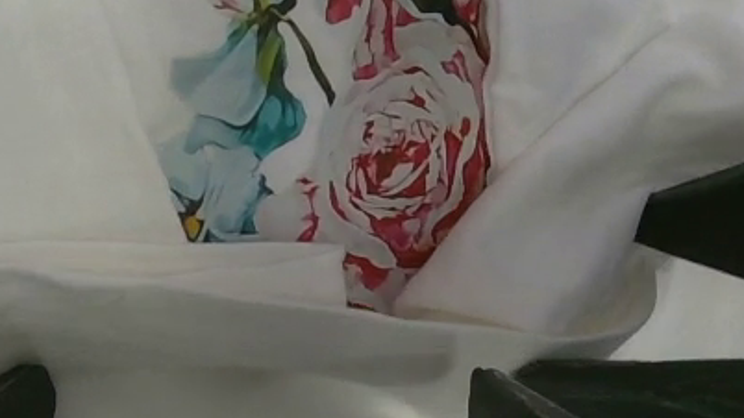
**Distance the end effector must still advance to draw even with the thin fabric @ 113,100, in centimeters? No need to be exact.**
~4 centimeters

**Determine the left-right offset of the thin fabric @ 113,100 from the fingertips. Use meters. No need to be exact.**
left by 0.03 meters

